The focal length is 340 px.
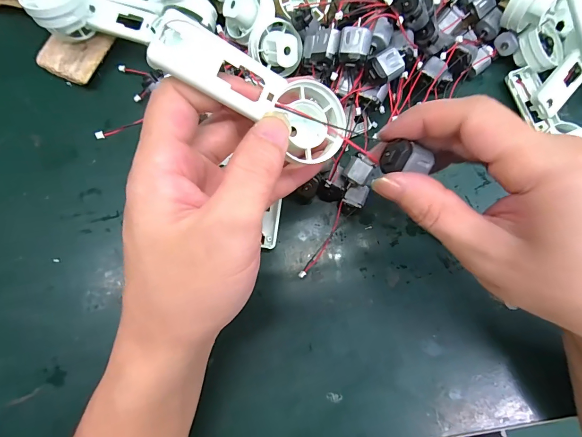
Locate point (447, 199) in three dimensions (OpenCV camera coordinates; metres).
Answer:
(0.072, -0.009, 0.153)

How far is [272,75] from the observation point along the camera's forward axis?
15.8 cm

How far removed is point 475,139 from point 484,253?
0.050 meters

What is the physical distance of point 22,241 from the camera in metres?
0.278

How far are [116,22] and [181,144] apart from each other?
190mm

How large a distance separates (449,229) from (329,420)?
0.557 ft

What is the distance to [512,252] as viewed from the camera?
5.54 inches

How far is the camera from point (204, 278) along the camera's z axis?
0.133 m

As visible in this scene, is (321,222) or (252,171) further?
(321,222)

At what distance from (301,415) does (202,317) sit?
0.494 ft

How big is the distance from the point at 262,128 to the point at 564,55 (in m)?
0.288

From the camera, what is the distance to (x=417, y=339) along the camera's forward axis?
25.2 cm

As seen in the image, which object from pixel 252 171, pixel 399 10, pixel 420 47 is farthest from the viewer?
pixel 420 47

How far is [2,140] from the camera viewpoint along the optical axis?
0.948 ft

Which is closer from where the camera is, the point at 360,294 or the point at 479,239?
the point at 479,239

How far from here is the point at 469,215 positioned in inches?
5.92

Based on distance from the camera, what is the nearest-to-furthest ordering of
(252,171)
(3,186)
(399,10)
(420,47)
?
(252,171)
(399,10)
(420,47)
(3,186)

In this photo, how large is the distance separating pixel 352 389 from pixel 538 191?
18.5 cm

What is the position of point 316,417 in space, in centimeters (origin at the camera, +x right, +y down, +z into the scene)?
(1.9, 14.2, 24.2)

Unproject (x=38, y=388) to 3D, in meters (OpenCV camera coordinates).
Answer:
(-0.179, 0.120, 0.249)

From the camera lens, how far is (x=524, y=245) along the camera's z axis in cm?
13.7

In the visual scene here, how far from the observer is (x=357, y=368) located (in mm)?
249

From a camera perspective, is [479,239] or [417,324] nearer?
[479,239]
